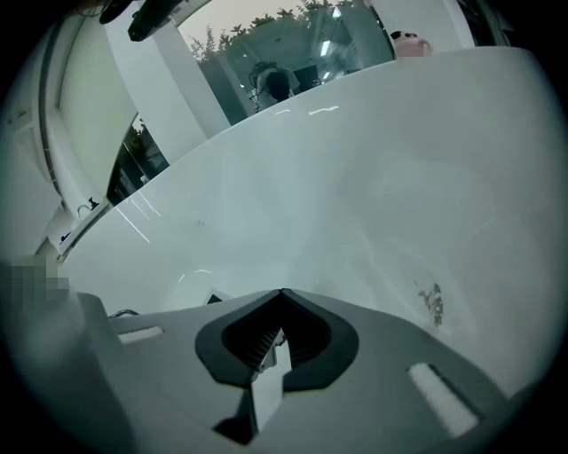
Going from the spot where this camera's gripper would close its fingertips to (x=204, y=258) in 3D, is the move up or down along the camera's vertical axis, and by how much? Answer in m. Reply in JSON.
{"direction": "down", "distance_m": 0.072}

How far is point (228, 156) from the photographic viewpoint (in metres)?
0.283

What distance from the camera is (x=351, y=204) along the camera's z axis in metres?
0.282

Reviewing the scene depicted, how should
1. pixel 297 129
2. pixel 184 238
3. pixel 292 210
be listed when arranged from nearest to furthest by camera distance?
pixel 297 129, pixel 292 210, pixel 184 238

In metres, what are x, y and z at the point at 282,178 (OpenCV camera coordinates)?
(-0.001, -0.108, 0.283)

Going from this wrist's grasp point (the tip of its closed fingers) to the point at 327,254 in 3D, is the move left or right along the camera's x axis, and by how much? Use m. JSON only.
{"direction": "right", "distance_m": 0.118}

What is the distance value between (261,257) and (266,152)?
0.294 meters

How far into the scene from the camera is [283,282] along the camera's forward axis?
0.366 m

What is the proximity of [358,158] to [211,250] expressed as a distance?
531mm

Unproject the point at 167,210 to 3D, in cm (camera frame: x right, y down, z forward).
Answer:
(-43.7, -6.5, 41.1)

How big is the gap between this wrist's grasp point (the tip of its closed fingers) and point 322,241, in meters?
0.243

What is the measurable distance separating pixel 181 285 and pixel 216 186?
537 mm

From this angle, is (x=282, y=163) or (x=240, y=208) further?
(x=240, y=208)

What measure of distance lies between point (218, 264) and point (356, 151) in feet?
1.833

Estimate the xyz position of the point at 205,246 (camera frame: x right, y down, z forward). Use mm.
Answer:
(-289, 69, 457)

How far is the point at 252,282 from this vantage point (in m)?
0.411

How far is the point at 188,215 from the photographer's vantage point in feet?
1.316

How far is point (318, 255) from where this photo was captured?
0.332m

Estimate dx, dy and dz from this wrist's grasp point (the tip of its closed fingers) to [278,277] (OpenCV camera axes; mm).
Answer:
(-7, 96, 274)

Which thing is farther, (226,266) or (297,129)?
(226,266)

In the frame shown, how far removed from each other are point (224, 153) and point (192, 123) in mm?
205

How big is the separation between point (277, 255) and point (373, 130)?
1.290 feet

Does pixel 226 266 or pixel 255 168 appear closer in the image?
pixel 255 168

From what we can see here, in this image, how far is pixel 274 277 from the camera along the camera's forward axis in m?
0.388

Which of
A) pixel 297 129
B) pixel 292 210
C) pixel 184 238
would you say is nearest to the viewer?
pixel 297 129

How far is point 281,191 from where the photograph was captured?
0.297 meters

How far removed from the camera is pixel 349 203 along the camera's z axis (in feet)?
0.926
